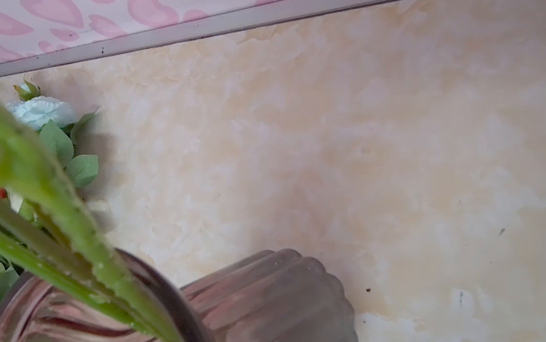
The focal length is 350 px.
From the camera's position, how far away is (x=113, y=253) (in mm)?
81

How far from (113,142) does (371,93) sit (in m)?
0.274

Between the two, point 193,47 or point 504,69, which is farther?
point 193,47

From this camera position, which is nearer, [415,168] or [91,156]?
[415,168]

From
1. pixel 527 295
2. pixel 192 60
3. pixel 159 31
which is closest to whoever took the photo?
pixel 527 295

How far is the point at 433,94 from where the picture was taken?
287mm

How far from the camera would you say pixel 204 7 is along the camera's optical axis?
1.250 feet

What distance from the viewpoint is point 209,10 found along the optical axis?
15.17 inches

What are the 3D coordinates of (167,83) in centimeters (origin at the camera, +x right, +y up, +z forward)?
(-11.7, 8.9, 37.1)

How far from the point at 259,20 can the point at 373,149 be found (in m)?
0.169

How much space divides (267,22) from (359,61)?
0.102 m

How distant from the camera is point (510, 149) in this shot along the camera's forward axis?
0.265 meters

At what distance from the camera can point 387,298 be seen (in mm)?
267

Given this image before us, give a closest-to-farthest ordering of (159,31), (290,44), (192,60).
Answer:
(290,44) < (192,60) < (159,31)

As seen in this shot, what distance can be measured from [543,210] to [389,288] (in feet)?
0.340

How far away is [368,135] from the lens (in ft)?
0.968

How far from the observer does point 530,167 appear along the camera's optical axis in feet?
0.852

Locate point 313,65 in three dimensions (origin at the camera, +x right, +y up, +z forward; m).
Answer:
(0.033, 0.087, 0.322)

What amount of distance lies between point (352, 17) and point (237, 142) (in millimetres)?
141

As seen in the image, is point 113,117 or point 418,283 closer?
point 418,283

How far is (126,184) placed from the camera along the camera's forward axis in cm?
36.2

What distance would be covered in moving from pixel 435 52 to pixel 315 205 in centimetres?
14.1

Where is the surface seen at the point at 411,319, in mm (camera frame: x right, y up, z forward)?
(92, -96, 260)
